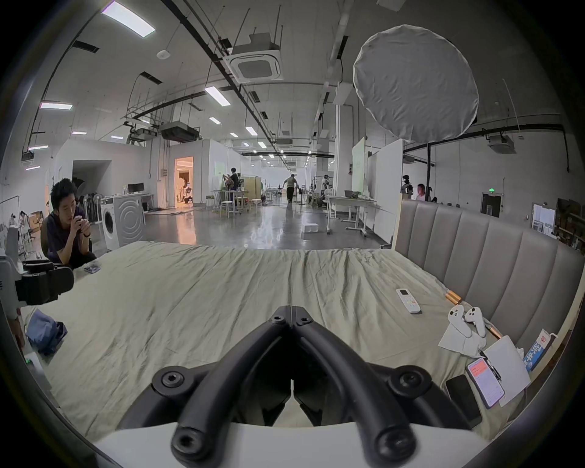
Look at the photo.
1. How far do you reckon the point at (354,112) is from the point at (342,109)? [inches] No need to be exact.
approx 19 inches
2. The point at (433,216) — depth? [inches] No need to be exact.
26 inches.
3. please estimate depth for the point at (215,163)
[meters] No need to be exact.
It's 6.60 meters away.
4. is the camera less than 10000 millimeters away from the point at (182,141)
yes
